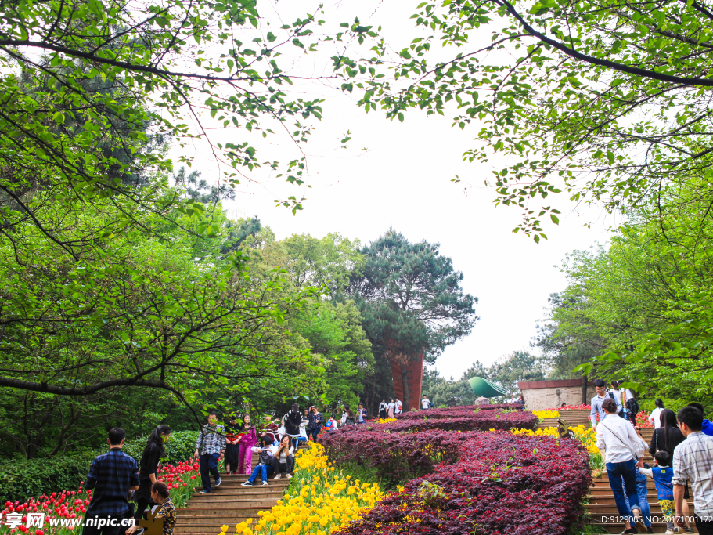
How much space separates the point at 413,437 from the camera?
9701 mm

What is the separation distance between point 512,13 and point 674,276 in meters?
11.2

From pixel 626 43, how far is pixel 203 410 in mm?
4962

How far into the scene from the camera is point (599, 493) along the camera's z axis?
6.97 metres

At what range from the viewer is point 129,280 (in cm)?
505

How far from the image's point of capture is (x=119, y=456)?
488 cm

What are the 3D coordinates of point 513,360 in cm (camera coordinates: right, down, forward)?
(1760, 1043, 5175)

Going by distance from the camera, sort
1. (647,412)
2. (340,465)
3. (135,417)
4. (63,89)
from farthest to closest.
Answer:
(647,412) > (135,417) > (340,465) > (63,89)

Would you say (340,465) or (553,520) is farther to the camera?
(340,465)

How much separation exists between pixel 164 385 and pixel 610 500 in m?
6.42

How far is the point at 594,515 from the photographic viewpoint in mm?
6271

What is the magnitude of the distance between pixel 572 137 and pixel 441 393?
44.6 m

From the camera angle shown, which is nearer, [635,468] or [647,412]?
[635,468]

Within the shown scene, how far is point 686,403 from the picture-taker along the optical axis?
984 cm

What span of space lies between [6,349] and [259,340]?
4.60m

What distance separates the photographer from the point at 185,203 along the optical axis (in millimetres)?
4022

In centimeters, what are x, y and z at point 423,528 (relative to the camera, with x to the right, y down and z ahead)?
(56, 217, 388)

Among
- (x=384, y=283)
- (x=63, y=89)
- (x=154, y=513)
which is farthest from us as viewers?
(x=384, y=283)

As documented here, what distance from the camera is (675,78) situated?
3330mm

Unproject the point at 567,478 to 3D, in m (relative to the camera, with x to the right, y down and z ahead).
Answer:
(2.48, 2.48, 5.44)

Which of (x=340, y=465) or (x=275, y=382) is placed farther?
(x=340, y=465)

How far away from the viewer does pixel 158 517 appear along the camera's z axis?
14.5ft

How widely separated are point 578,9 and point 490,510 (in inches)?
180
